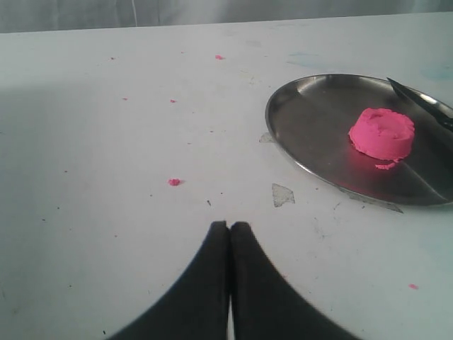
camera to the dough distance pls
38.3 cm.

The dough, left or right of the fingertips, and how much?
Right 16.9 cm.

